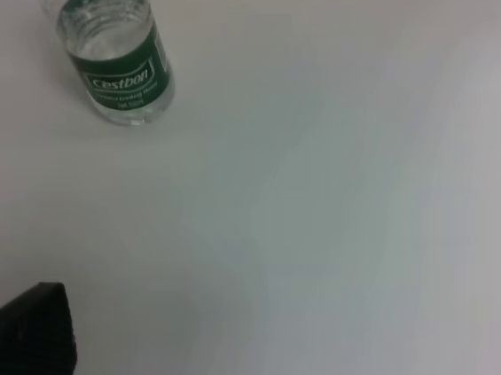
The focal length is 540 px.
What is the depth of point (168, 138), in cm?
36.8
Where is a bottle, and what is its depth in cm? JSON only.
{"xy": [116, 60], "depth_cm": 30.8}
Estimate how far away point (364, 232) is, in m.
0.343
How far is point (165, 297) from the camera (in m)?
0.317
